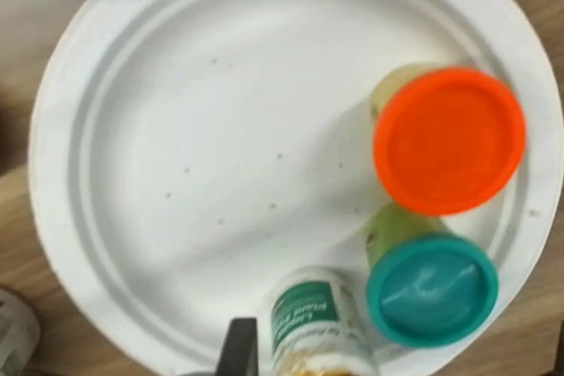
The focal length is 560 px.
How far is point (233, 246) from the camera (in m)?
0.26
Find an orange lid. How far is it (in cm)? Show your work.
Location: (448, 141)
Edge pixels: (375, 165), (522, 116)
Size in pixels = √((522 - 375)² + (165 - 116)²) = 155 px
Actual size ≈ 5.1 cm
Distance = focal length × actual size / size in pixels = 560 × 5.1 / 155 = 18.4 cm
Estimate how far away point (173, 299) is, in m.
0.27
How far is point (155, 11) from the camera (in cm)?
19.6
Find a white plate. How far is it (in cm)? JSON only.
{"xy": [204, 186], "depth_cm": 24.7}
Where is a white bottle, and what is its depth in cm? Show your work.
Location: (326, 369)
Edge pixels: (273, 366), (372, 358)
Size in pixels = √((372 - 273)² + (366 - 358)²) = 99 px
Actual size ≈ 3.9 cm
Distance = focal length × actual size / size in pixels = 560 × 3.9 / 99 = 22.1 cm
